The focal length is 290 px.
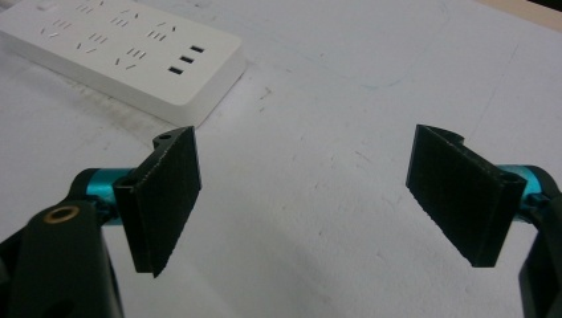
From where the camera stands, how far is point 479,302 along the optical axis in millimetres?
165

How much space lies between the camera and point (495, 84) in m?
0.257

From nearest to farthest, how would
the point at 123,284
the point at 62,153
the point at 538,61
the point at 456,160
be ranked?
the point at 456,160 → the point at 123,284 → the point at 62,153 → the point at 538,61

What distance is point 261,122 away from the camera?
0.232m

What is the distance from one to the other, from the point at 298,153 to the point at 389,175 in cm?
6.7

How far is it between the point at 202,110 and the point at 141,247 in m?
0.161

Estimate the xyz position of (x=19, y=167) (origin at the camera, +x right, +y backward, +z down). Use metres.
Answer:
(-0.190, -0.208, 0.007)

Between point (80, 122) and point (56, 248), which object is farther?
point (80, 122)

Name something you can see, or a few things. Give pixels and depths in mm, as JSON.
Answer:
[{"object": "power strip", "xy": [126, 53], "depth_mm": 230}]

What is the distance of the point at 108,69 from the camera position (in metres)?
0.221

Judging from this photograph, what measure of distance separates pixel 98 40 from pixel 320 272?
251 millimetres

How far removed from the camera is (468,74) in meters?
0.263

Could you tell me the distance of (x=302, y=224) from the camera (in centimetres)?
18.8

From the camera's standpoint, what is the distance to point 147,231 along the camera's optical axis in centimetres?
7.5

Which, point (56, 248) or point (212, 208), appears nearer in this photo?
point (56, 248)

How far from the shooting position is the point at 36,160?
21.1 cm

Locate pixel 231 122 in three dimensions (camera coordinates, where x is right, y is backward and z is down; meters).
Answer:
(-0.040, -0.231, -0.029)

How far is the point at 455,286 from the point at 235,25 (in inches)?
11.48
